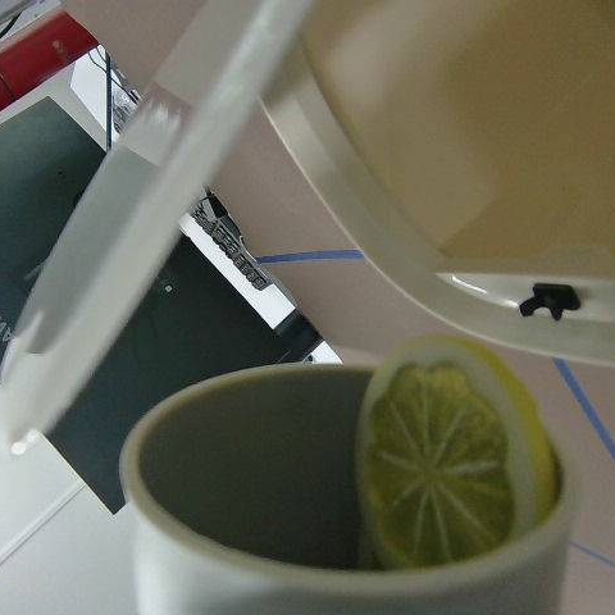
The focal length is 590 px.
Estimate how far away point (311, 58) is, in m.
0.188
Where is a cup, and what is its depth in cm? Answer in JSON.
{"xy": [240, 481], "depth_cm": 14.9}
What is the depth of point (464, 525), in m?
0.125
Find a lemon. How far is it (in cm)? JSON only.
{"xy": [456, 467], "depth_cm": 12.9}
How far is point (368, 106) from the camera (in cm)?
19.3
